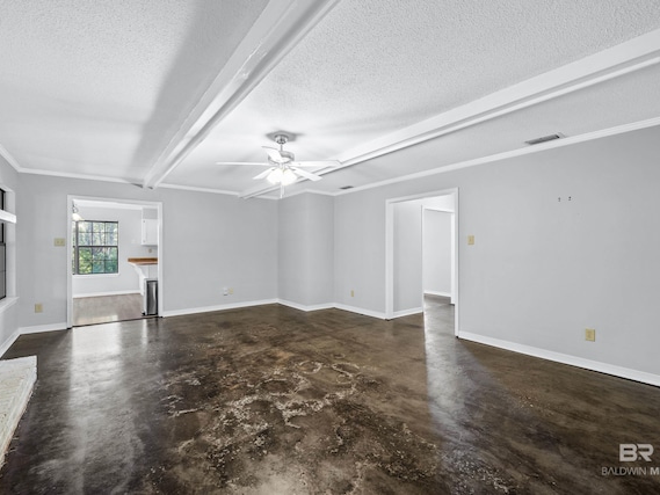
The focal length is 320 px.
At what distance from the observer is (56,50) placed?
1933 millimetres

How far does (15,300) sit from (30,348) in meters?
0.90

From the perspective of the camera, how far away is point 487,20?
1.71m

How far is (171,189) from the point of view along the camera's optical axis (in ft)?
19.2

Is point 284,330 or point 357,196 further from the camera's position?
point 357,196

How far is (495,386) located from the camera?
2.91 metres

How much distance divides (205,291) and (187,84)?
4.58 meters

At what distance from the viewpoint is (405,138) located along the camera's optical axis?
3.21 metres

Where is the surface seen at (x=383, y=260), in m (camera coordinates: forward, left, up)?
(5.62, -0.94, -0.23)

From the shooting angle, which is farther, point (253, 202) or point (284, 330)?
point (253, 202)

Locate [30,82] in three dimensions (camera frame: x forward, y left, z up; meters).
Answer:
(2.30, 2.20, 1.21)

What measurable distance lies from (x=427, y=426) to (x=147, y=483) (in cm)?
176

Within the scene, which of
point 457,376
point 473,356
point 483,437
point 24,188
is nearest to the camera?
point 483,437

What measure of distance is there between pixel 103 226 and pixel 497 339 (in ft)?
31.4

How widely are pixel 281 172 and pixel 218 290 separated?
12.1 ft

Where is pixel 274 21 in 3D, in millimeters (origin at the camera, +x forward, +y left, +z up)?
(1528, 269, 1089)

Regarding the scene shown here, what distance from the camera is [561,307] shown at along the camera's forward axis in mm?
3520

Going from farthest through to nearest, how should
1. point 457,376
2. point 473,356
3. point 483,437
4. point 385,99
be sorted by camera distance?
point 473,356 > point 457,376 > point 385,99 > point 483,437

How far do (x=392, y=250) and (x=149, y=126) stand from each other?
402 centimetres

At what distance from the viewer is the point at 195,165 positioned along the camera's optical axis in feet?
14.5

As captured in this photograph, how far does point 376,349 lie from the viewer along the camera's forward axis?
13.0ft

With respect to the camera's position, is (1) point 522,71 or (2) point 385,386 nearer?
(1) point 522,71

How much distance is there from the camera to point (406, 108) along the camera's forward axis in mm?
2765
